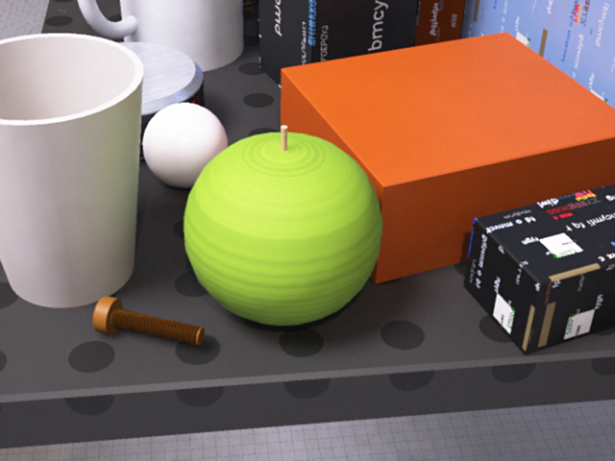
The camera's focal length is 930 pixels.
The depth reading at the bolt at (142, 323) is 0.380 meters.
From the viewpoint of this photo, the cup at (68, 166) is 0.353 meters away.
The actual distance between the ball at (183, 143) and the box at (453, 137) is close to 0.130 meters.
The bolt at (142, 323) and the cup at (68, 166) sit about 0.072 meters from each other.
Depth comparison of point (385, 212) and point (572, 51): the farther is point (572, 51).
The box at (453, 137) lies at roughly 0.421 meters from the camera.
